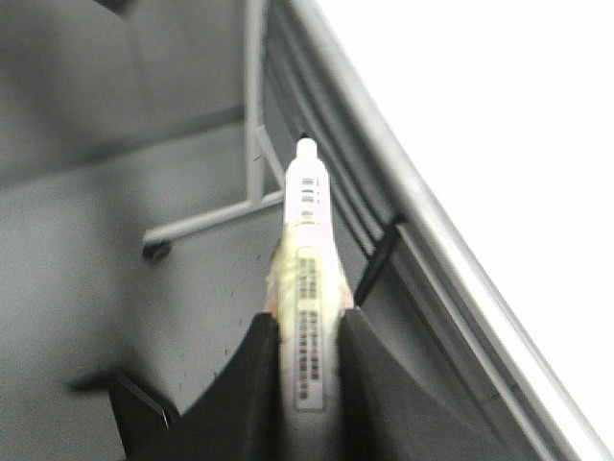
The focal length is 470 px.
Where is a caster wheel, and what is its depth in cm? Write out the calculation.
Pixel: (154, 252)
Edges: (142, 255), (170, 250)
Size in the image = sqrt((170 - 142)^2 + (255 - 250)^2) = 28 px
Physical size ≈ 7.0 cm
Distance = focal length * physical size / size in the image = 470 * 7.0 / 28 = 117.5 cm
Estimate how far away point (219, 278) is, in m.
1.179
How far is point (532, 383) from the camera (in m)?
0.303
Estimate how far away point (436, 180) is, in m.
0.359
